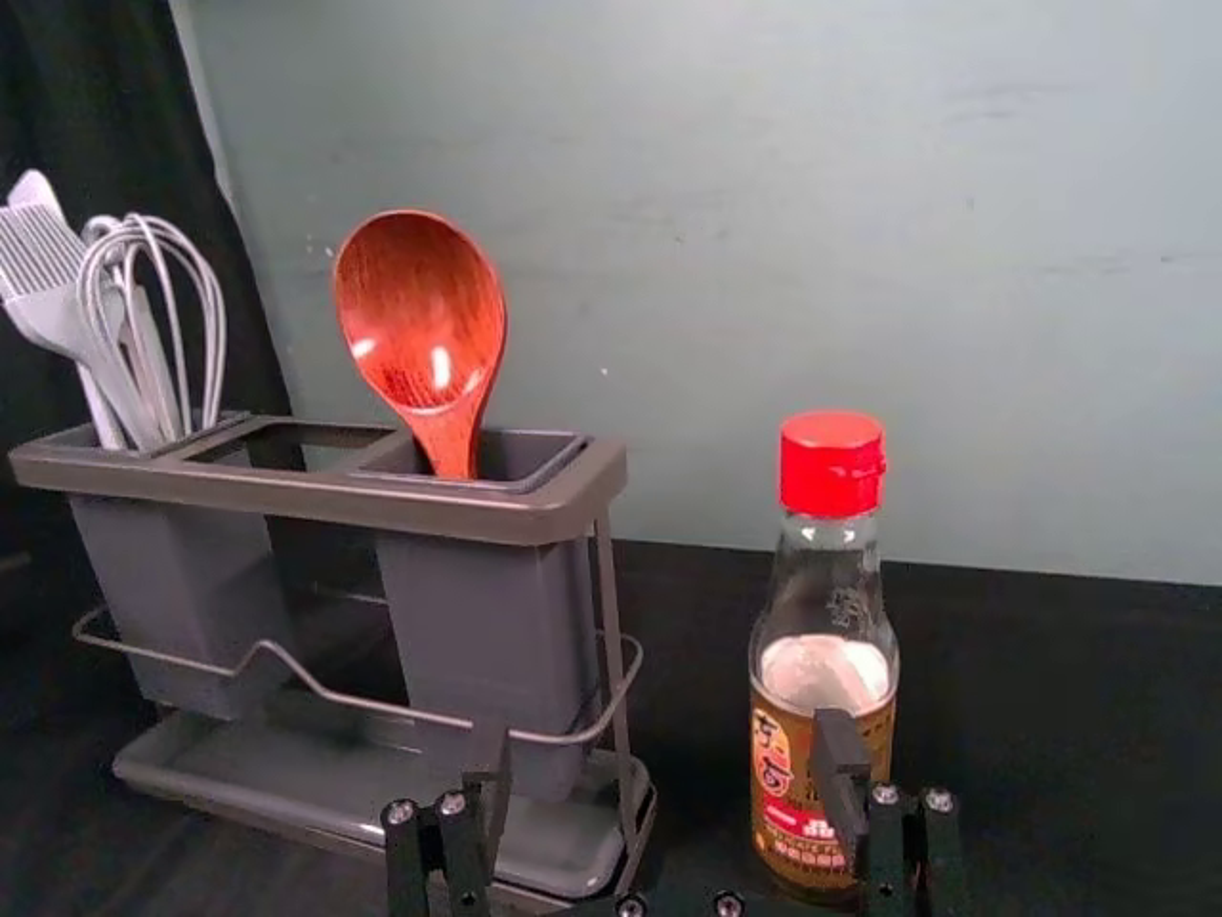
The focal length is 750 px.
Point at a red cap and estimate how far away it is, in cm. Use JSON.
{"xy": [833, 463], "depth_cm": 20.7}
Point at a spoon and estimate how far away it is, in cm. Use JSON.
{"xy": [417, 291], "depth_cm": 26.0}
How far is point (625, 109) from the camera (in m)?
0.72
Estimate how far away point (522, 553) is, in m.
0.22
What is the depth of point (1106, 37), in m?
0.59
